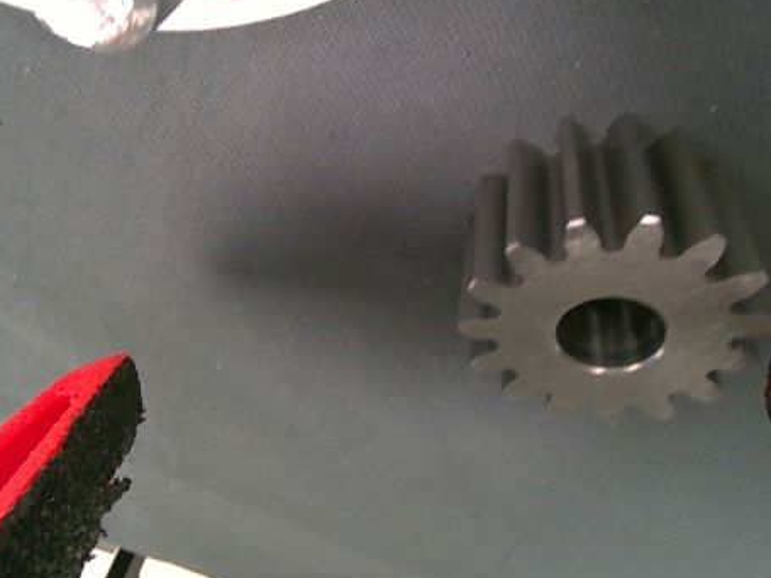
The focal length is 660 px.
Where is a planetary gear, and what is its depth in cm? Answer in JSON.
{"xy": [614, 270], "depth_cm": 8.4}
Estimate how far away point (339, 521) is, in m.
0.190
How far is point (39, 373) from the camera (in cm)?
16.4
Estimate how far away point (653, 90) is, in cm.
9.3
